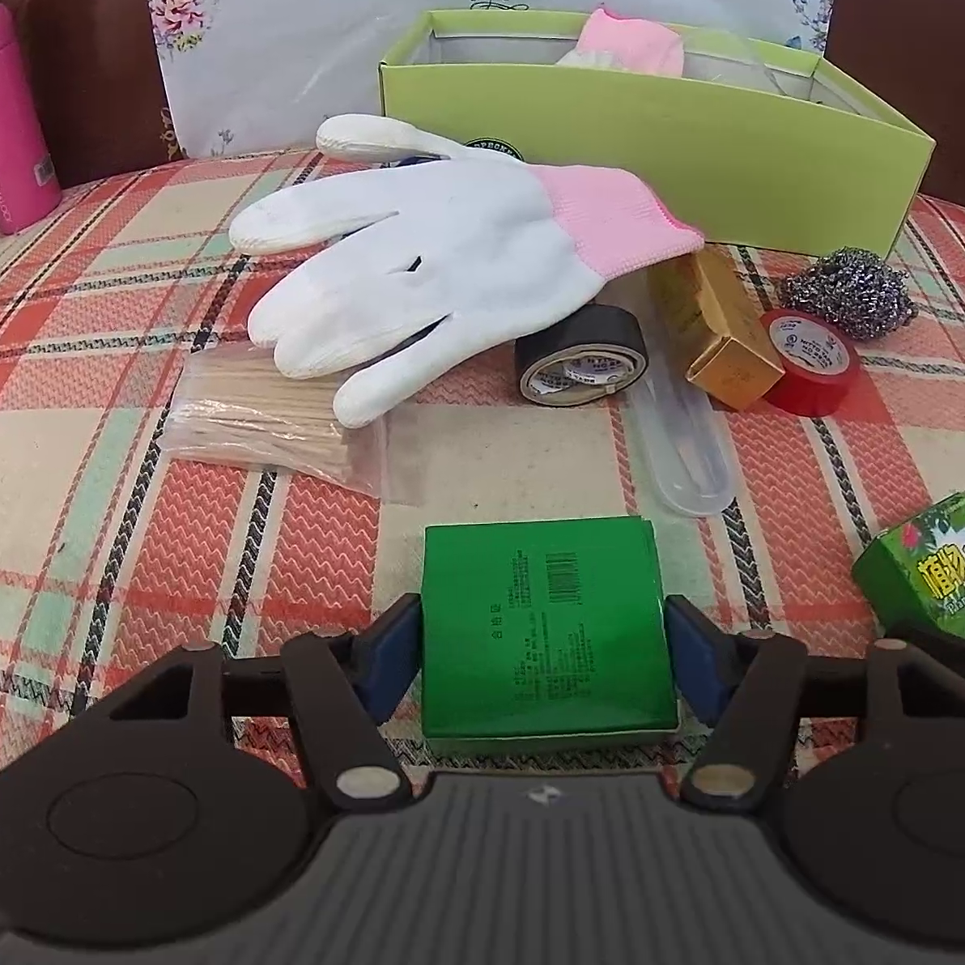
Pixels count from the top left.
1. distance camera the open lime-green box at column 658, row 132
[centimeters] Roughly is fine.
24 cm
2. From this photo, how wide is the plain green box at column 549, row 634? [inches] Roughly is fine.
2 in
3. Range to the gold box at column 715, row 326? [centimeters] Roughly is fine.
20 cm
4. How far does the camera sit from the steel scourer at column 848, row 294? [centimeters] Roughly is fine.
23 cm
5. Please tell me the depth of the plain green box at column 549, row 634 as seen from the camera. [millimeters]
136 mm
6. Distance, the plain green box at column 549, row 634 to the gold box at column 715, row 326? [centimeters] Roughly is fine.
12 cm
